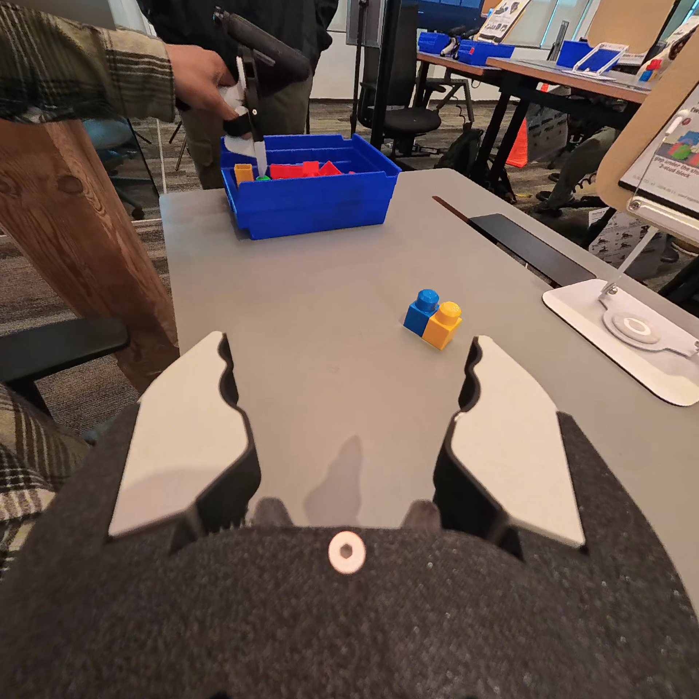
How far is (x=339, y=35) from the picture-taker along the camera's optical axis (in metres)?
3.85

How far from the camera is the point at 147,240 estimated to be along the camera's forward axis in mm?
1750

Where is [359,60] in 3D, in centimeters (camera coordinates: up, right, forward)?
(160.0, 5.3, 162.3)

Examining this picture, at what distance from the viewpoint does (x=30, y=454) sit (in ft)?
0.81

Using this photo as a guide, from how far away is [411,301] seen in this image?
449mm

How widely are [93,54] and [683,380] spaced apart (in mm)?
795

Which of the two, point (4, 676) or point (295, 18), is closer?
point (4, 676)

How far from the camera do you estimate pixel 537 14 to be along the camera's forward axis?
458.6 centimetres

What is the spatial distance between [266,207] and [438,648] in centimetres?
53.8

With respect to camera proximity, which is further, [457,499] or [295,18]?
[295,18]

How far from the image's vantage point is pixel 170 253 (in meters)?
0.48

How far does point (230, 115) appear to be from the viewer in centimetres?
42.3

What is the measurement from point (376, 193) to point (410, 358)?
33.7 centimetres

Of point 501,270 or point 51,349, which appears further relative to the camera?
point 501,270

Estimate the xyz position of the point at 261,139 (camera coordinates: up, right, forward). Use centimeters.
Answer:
(32.4, -13.6, 45.2)

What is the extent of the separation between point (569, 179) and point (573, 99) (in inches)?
31.00

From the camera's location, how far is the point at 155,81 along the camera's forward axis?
355 mm
